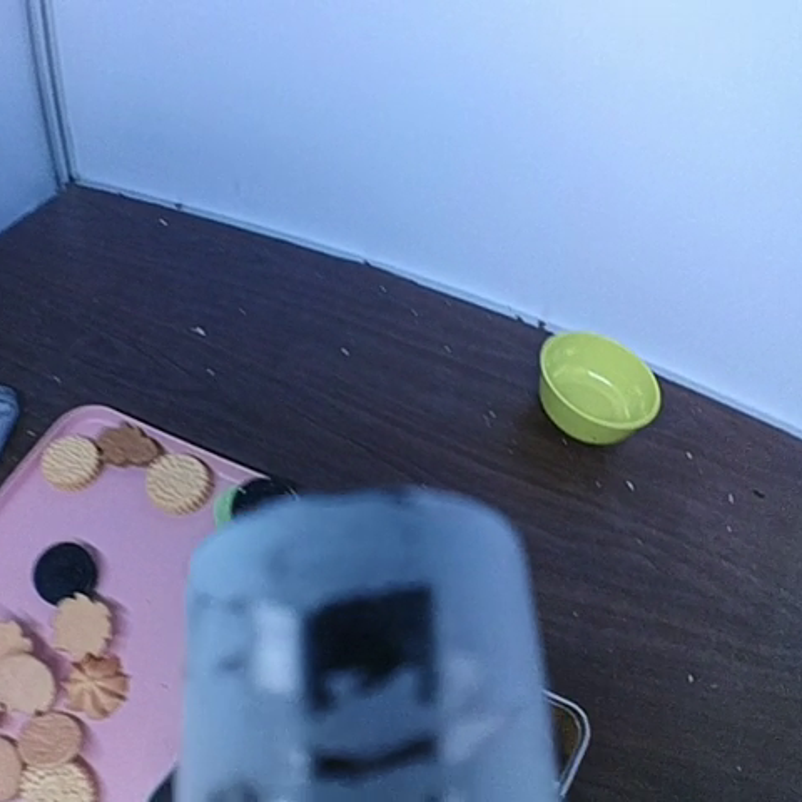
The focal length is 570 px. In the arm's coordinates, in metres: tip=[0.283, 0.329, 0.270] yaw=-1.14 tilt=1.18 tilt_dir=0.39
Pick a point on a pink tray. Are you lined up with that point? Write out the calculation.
Pink tray: pixel (141, 543)
Spot straight below the gripper: (335, 793)
Gap right in the image ≈ -0.138 m
Gap up in the image ≈ 0.158 m
Image right, in the arm's axes = (cos(yaw), sin(yaw)) = (cos(-1.14), sin(-1.14)) = (0.418, -0.909)
Image up, in the arm's axes = (-sin(yaw), cos(yaw)) = (0.909, 0.418)
Move = gap right × image right + gap up × image up = -0.138 × (0.418, -0.909) + 0.158 × (0.909, 0.418) = (0.086, 0.191) m
New position = tip + move = (0.283, 0.329) + (0.086, 0.191) = (0.369, 0.520) m
Distance to move = √(0.086² + 0.191²) = 0.209 m
Lined up (within 0.02 m)? 0.209 ≥ 0.02, so no
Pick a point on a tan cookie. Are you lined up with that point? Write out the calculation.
Tan cookie: pixel (177, 477)
Spot straight below the gripper: (335, 793)
Gap right in the image ≈ -0.117 m
Gap up in the image ≈ 0.209 m
Image right, in the arm's axes = (cos(yaw), sin(yaw)) = (cos(-1.14), sin(-1.14)) = (0.418, -0.909)
Image up, in the arm's axes = (-sin(yaw), cos(yaw)) = (0.909, 0.418)
Move = gap right × image right + gap up × image up = -0.117 × (0.418, -0.909) + 0.209 × (0.909, 0.418) = (0.141, 0.194) m
New position = tip + move = (0.283, 0.329) + (0.141, 0.194) = (0.424, 0.523) m
Distance to move = √(0.141² + 0.194²) = 0.240 m
Lined up (within 0.02 m)? 0.240 ≥ 0.02, so no
